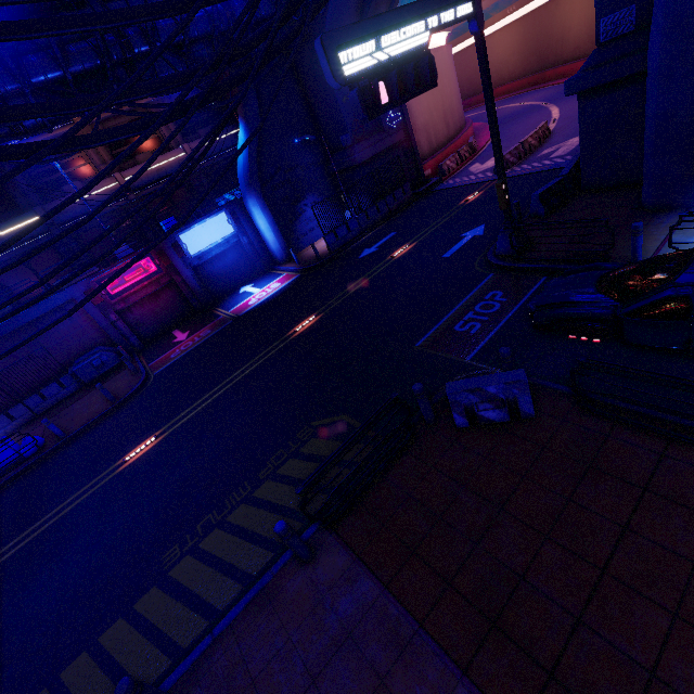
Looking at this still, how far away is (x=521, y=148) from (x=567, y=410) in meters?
21.1

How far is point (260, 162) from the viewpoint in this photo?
846 inches

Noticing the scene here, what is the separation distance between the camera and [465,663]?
4.30 meters

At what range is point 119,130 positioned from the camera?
3201 millimetres

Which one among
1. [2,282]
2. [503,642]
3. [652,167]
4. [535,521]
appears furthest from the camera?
[2,282]

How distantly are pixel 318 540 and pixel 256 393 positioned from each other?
633 cm

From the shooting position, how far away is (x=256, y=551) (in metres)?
6.95

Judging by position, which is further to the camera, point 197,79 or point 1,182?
point 197,79

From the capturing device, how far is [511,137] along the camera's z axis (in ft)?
90.4

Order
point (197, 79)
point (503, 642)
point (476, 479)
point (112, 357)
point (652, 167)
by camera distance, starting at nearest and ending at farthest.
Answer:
point (197, 79) < point (503, 642) < point (476, 479) < point (652, 167) < point (112, 357)

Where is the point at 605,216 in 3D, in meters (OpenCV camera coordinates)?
(8.62, -4.36, 11.57)

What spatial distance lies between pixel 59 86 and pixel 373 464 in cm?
1795

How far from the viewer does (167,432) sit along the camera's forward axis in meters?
12.1

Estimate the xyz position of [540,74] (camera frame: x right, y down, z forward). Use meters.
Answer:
(24.42, -34.41, 43.78)

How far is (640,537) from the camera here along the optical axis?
4602 millimetres

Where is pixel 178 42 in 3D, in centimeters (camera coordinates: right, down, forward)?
(-726, -1309, 1494)

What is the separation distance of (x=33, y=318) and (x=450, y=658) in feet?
74.9

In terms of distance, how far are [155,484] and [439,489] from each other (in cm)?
825

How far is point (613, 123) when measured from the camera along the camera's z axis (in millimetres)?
12016

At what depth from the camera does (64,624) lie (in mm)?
7402

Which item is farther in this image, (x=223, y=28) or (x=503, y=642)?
(x=223, y=28)

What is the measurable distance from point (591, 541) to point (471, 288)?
27.4 ft
